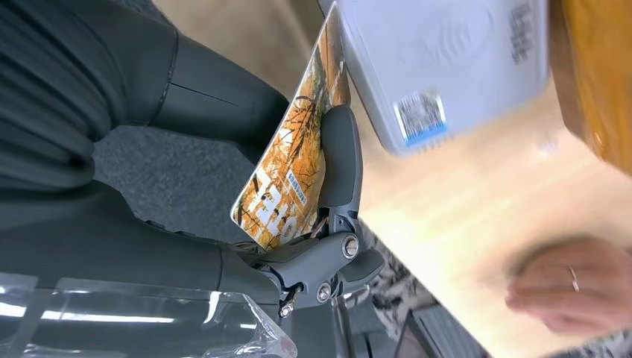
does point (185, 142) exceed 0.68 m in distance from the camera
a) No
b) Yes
b
